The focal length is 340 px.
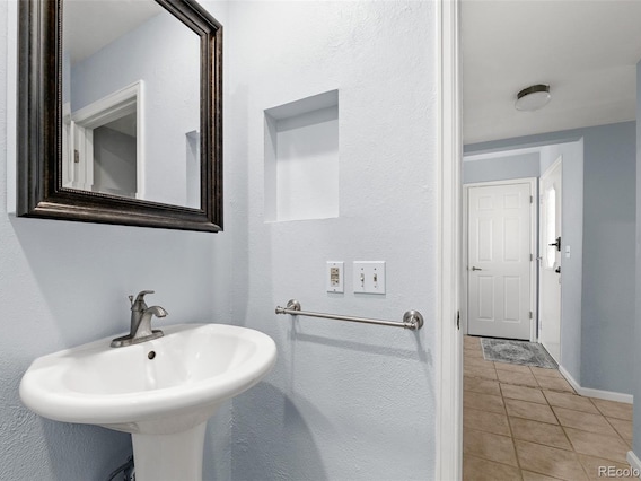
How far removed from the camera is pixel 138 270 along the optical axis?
1.00m

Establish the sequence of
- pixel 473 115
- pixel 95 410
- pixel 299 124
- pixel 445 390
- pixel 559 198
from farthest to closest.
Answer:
pixel 559 198 → pixel 473 115 → pixel 299 124 → pixel 445 390 → pixel 95 410

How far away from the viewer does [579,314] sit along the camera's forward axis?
288 cm

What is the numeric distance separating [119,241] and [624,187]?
347 centimetres

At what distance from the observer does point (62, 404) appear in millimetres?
557

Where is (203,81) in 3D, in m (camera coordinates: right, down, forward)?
(-0.41, -0.56, 1.17)

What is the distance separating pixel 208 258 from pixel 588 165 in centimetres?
312

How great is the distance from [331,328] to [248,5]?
130 centimetres

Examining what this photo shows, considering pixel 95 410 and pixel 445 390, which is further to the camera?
pixel 445 390

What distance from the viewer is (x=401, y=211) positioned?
1.06 metres

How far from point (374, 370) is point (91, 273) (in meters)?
0.87

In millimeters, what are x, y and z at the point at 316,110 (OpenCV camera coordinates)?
(-17, -500, 1294)

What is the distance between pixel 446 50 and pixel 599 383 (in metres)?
3.08

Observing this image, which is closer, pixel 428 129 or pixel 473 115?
pixel 428 129

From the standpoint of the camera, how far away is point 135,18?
992mm

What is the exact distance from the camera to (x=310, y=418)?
47.0 inches

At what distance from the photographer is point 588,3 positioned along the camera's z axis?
1556 mm

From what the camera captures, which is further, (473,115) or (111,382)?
(473,115)

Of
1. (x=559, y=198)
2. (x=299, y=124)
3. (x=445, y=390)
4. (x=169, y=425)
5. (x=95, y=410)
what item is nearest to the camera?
(x=95, y=410)

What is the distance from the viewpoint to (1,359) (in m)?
0.71

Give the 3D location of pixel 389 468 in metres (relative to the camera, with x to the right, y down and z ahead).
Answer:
(0.21, 0.71, 1.06)

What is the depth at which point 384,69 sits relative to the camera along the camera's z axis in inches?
42.5

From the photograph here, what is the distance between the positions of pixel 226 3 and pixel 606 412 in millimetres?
3518
